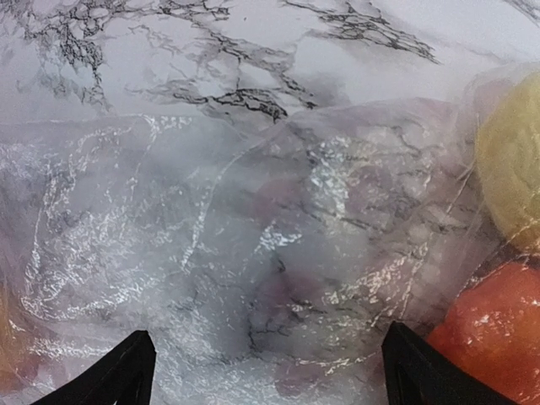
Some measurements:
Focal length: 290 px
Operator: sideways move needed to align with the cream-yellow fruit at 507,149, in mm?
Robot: 127 to the right
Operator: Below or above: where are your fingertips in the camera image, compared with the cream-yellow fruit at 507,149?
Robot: below
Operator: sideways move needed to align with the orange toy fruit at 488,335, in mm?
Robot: 72 to the right
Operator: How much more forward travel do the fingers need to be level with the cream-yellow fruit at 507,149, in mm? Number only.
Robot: 53
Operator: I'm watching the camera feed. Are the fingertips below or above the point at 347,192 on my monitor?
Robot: below
